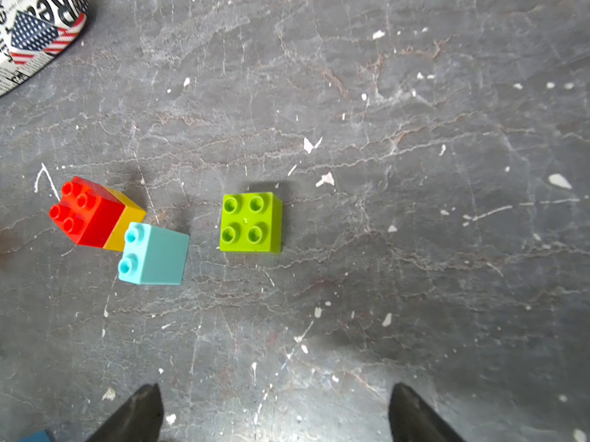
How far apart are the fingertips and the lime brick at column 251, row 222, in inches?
3.6
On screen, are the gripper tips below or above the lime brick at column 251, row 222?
below
